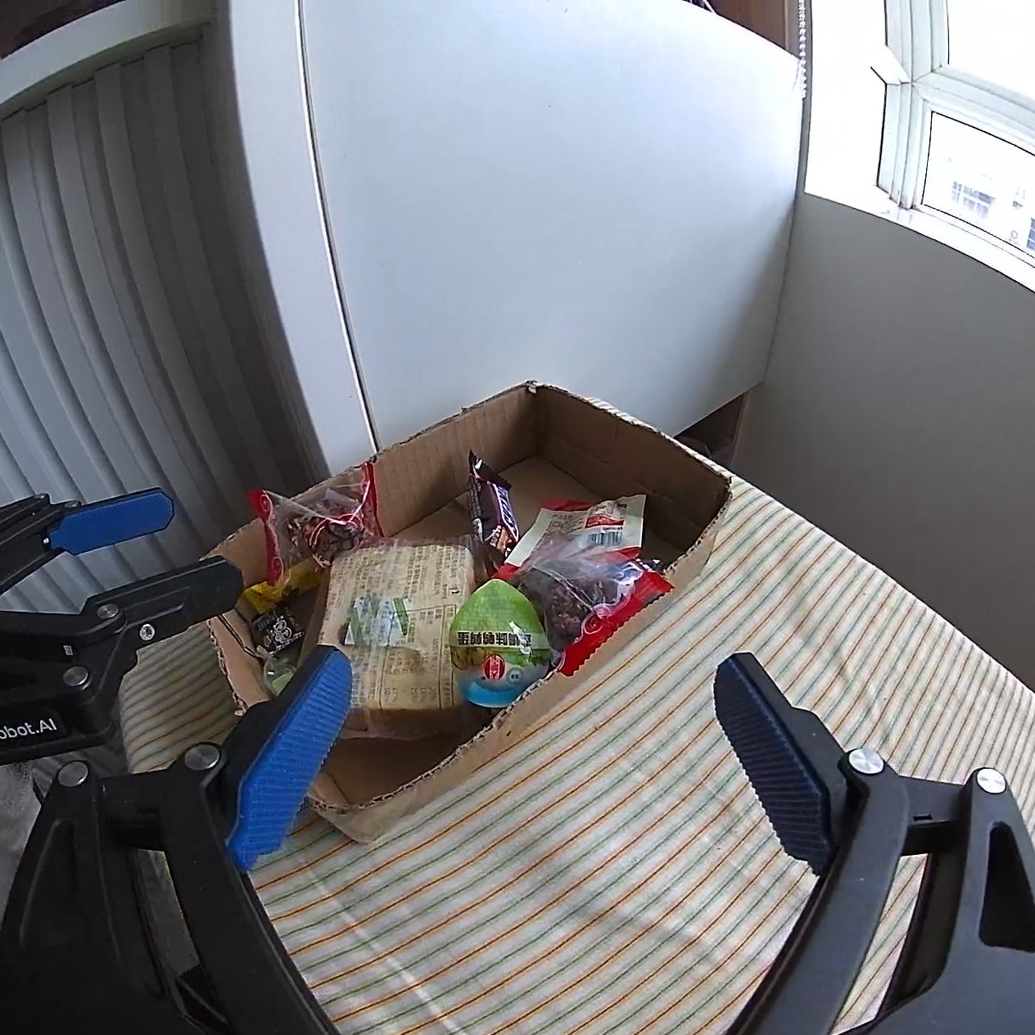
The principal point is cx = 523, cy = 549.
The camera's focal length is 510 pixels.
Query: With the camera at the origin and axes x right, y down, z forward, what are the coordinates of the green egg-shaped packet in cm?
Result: (-1.1, 5.1, 19.2)
